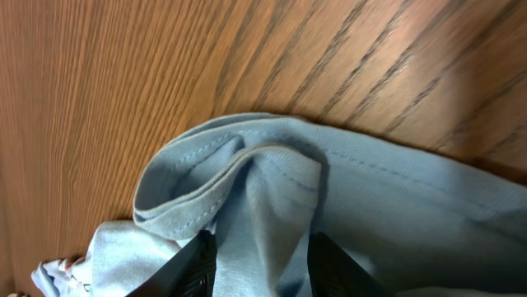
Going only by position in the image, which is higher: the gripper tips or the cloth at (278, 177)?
the cloth at (278, 177)
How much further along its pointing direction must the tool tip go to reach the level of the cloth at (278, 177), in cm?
0.9
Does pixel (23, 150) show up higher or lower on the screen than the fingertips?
higher
